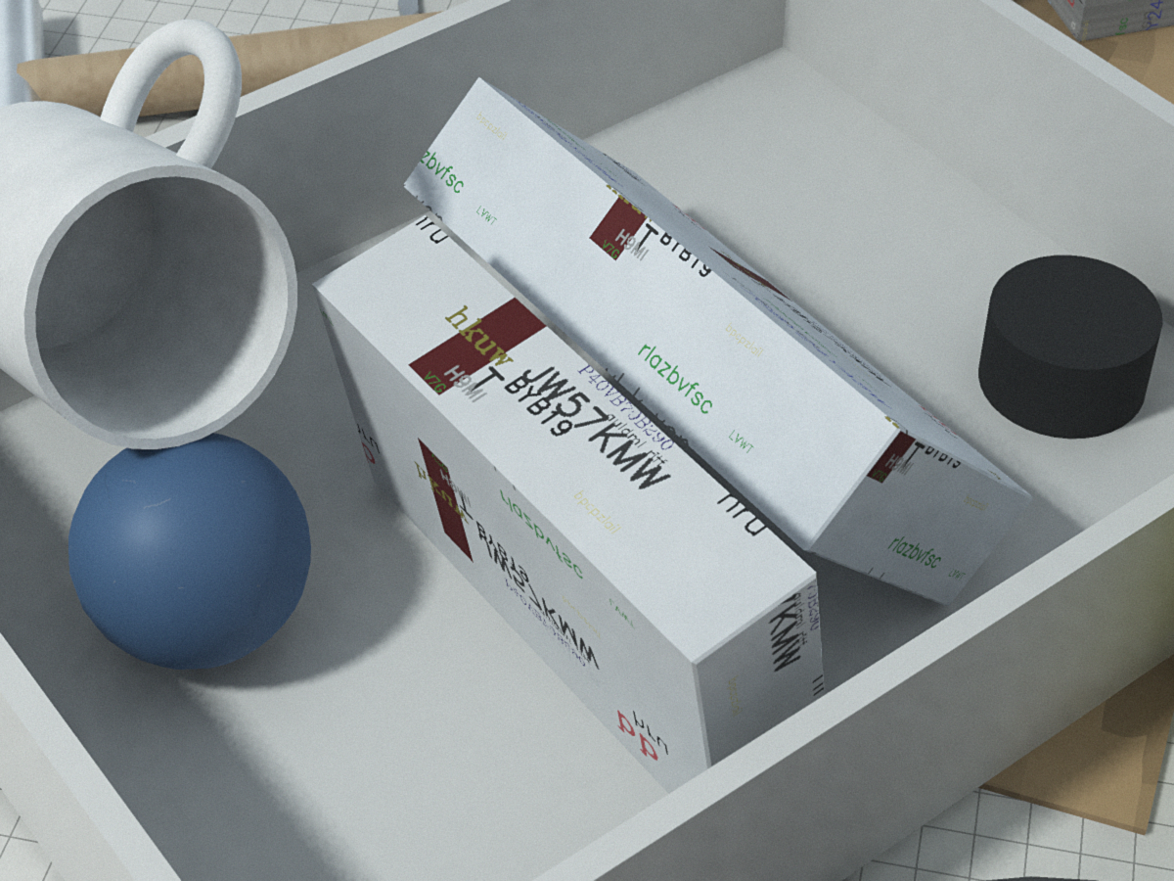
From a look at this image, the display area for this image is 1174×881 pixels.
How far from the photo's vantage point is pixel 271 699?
62.2 centimetres

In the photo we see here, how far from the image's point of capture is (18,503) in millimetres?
675

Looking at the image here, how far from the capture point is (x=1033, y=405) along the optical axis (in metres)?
0.687

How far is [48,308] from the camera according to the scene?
666mm

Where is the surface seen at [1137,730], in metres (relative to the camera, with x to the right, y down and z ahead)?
(0.154, 0.081, 0.616)

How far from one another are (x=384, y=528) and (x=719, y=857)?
0.183m

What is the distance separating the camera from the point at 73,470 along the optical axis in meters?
0.685

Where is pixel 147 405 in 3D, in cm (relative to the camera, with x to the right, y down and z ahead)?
(-12.4, -1.0, 62.1)

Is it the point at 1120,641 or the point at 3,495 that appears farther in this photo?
the point at 3,495

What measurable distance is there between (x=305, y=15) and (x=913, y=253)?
0.268 m

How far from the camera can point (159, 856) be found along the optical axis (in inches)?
19.68

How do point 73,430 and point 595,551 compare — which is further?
point 73,430

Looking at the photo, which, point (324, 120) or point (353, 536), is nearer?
point (353, 536)

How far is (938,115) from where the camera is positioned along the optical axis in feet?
2.561

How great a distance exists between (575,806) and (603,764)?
0.62 inches

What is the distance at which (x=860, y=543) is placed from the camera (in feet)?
1.928

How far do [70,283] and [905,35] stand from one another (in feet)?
0.998
